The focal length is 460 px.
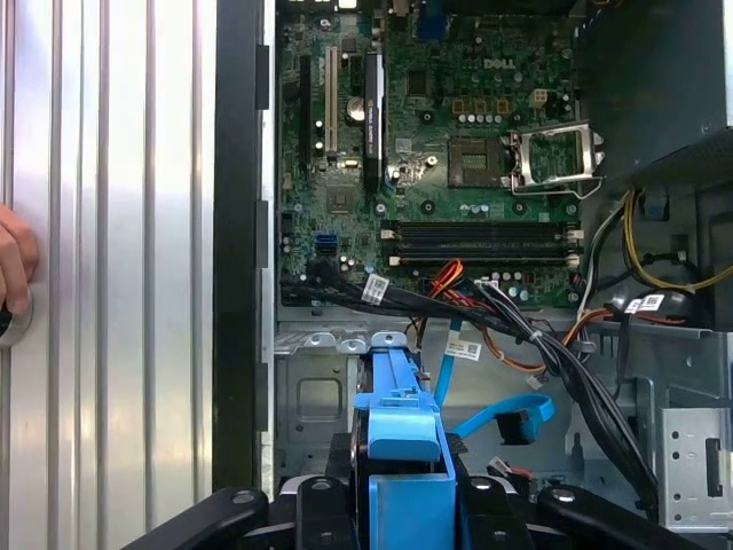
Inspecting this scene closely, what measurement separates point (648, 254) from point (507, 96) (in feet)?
0.585

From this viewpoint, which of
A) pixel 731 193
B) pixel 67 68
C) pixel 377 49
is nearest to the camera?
pixel 377 49

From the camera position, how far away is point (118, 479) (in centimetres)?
37.4

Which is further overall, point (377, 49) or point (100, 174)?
point (100, 174)

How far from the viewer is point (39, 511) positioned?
0.371 meters

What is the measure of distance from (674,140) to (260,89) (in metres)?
0.244

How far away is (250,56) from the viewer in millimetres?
211

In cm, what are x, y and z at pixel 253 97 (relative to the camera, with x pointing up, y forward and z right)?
(8.5, 21.1, -5.1)

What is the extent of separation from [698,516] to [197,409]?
34.2 cm

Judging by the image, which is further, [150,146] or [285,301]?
[150,146]

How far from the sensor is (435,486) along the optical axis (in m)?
0.110

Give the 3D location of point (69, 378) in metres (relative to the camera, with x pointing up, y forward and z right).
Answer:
(-0.083, 0.377, -0.246)

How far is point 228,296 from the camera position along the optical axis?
20.7cm

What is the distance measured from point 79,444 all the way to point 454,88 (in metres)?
0.429

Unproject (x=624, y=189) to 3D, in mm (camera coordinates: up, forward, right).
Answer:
(73, 363, 210)

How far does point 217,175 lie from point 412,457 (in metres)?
0.154

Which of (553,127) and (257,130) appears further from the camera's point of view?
(553,127)

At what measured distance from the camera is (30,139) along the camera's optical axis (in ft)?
1.258

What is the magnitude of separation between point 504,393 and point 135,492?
1.045ft

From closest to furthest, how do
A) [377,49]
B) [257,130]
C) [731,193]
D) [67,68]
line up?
1. [257,130]
2. [377,49]
3. [731,193]
4. [67,68]

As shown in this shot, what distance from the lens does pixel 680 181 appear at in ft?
1.115

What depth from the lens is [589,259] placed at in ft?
1.207

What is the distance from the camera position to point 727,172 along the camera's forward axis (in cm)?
31.7
